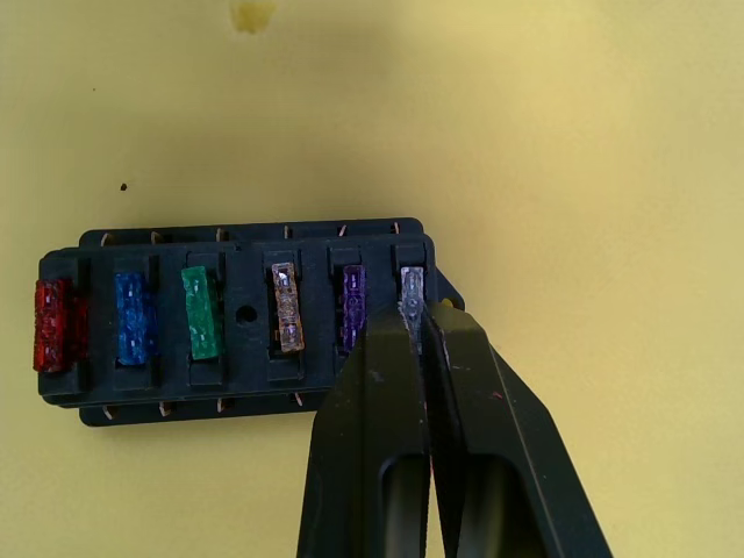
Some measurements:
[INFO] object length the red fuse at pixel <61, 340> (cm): 1.9
